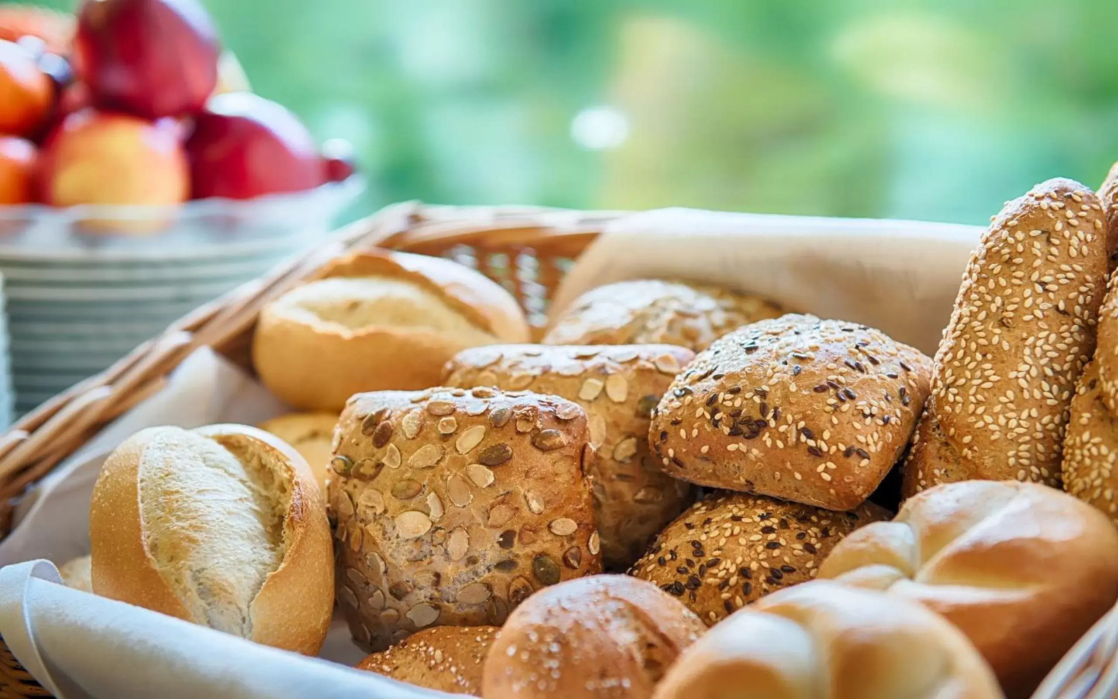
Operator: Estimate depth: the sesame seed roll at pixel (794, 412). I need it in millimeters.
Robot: 524 mm or so.
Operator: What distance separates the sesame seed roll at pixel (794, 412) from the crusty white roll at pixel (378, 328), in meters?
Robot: Somewhere around 0.198 m.
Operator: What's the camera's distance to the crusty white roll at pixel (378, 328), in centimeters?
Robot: Estimated at 63.6 cm.
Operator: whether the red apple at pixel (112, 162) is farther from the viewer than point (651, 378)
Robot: Yes.
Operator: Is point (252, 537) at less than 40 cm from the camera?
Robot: No.
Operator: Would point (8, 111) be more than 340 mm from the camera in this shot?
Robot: Yes.
